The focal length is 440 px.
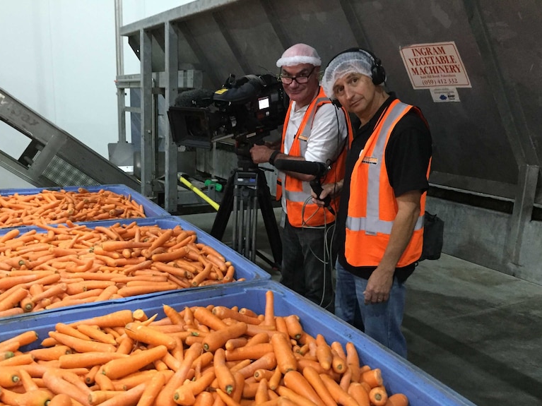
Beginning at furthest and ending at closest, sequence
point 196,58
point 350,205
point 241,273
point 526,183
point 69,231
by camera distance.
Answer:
point 196,58, point 526,183, point 69,231, point 241,273, point 350,205

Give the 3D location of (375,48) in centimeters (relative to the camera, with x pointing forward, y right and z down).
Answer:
(303, 72, -107)

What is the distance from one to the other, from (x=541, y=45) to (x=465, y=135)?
99 cm

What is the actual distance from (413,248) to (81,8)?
6571mm

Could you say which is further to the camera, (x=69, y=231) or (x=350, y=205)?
(x=69, y=231)

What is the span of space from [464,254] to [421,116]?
2708 millimetres

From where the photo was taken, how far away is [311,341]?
4.83 feet

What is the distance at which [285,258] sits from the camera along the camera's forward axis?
258 centimetres

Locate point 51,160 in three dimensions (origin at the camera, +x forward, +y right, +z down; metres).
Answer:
(4.23, -2.15, -0.42)

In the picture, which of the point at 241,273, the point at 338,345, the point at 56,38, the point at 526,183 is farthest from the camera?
the point at 56,38

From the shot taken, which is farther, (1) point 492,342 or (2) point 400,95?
(2) point 400,95

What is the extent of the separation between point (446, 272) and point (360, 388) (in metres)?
2.93

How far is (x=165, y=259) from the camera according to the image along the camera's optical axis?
2142 mm

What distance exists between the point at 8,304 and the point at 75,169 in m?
2.97

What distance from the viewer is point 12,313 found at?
1554 millimetres

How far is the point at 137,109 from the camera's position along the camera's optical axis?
5296 millimetres

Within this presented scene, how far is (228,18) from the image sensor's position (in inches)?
153

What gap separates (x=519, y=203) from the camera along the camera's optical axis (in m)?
3.28

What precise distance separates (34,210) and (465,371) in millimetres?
2870

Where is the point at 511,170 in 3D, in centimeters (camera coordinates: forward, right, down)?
(322, 175, -24)

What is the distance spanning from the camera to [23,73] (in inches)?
246

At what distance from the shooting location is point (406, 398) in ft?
3.96
